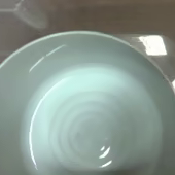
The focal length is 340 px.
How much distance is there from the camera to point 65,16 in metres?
0.259

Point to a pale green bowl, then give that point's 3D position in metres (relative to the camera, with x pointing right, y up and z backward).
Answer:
[78,133], at (-0.005, -0.032, -0.235)

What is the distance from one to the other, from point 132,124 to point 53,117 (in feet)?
0.178

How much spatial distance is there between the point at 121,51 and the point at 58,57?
1.55 inches

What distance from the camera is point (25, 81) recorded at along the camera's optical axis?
0.704 ft

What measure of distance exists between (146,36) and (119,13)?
0.027 metres

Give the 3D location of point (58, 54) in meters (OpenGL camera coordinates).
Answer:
(-0.016, 0.019, -0.204)

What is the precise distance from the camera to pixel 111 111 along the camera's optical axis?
0.228 metres

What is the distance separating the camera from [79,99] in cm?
23.3

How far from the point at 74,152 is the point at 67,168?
12mm

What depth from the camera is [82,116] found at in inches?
9.21

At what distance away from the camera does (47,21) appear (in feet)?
0.853

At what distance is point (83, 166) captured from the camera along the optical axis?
0.233 metres

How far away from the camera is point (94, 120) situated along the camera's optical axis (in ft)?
0.763

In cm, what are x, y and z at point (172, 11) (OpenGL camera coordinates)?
(6.4, 5.7, -24.3)
